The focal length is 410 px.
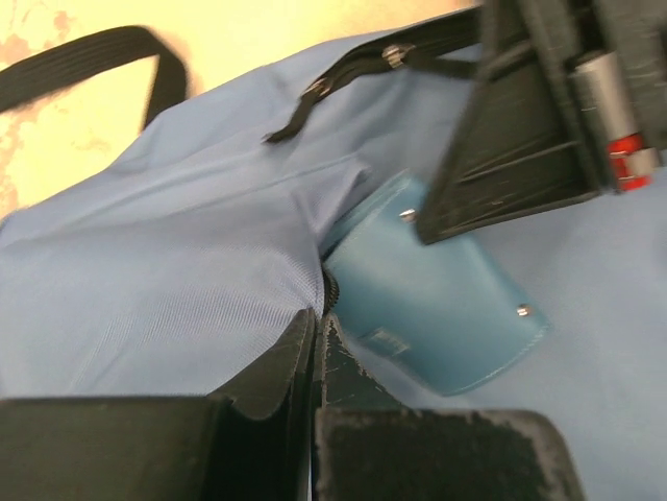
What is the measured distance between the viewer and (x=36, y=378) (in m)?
0.248

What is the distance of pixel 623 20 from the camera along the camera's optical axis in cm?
12.2

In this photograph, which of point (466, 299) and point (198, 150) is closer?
point (466, 299)

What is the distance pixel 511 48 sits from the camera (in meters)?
0.144

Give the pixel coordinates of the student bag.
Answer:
(177, 261)

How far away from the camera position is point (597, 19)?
0.428 ft

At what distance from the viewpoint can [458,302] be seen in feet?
0.618

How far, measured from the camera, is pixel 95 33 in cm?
31.1

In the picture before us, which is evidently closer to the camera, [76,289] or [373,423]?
[373,423]

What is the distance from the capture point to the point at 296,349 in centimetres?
10.3

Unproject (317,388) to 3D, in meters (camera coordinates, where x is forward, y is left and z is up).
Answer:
(0.081, 0.005, -0.027)

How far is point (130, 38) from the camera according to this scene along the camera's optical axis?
30.9cm

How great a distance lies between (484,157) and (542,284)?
93 mm

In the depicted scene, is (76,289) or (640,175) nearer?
(640,175)

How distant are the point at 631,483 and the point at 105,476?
26.3 centimetres

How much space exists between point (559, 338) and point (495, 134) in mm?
122

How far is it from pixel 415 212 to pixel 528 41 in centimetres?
8.2

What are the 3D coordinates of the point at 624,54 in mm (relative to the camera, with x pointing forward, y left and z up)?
(125, -89, 62)
